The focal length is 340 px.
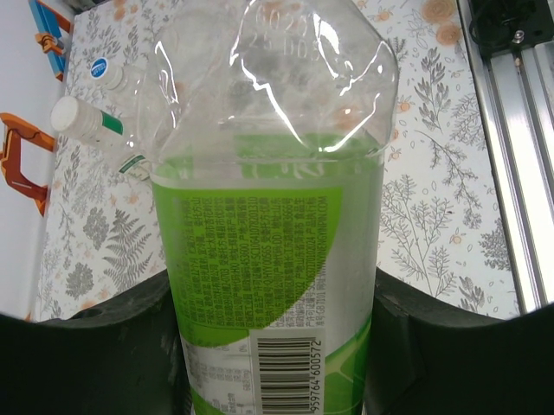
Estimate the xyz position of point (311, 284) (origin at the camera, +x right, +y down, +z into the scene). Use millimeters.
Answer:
(8, 15, 68)

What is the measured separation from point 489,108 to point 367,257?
39.8cm

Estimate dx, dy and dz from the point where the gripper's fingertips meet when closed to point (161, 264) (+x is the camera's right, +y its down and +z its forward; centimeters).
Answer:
(-16.7, 6.4, 35.0)

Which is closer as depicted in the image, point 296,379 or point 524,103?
point 296,379

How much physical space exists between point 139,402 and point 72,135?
1.112 ft

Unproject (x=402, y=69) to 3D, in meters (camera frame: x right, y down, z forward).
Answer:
(0.162, -0.176, 0.426)

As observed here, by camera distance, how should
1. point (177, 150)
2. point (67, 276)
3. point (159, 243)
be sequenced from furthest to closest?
point (67, 276)
point (159, 243)
point (177, 150)

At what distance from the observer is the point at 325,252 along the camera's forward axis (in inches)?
2.62

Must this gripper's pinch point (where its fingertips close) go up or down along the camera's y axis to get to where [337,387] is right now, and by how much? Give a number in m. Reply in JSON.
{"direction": "down", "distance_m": 0.023}

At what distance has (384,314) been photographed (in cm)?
8.0

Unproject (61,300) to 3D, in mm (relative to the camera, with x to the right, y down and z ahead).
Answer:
(-354, 154, 559)

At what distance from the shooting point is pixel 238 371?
77 millimetres

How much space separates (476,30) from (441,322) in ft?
1.462

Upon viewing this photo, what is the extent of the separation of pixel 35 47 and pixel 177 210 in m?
0.844

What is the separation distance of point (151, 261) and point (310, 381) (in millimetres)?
471

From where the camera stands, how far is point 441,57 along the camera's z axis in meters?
0.411

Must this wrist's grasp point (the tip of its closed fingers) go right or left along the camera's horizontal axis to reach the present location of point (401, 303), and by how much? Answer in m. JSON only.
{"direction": "right", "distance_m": 0.029}

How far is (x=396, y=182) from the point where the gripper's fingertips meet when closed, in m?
0.291

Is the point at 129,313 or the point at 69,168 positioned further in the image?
the point at 69,168

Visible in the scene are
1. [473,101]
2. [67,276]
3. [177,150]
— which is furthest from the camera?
[67,276]

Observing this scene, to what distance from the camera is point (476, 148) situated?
0.374m

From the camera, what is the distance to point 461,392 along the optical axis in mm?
53

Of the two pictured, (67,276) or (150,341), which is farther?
(67,276)

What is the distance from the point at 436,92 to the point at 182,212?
0.423 metres

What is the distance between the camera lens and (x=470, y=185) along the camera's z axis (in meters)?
0.368

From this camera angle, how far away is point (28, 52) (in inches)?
26.50

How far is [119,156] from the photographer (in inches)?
15.36
